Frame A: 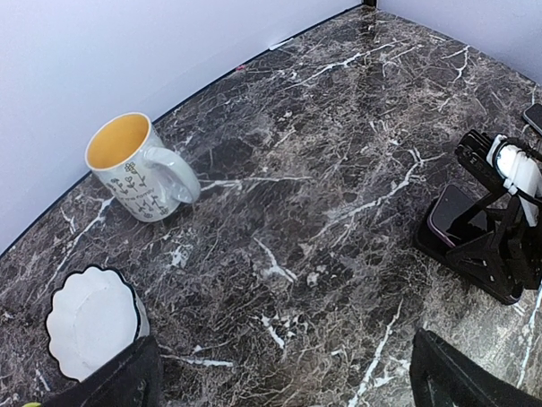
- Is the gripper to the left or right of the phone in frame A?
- Left
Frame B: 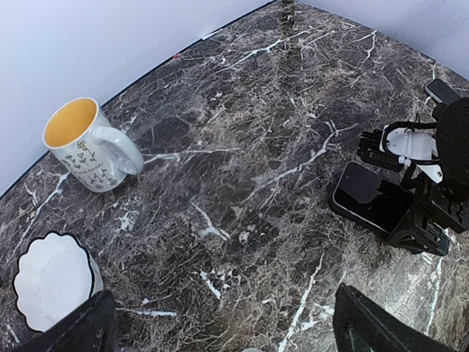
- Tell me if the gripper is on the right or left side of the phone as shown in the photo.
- Left
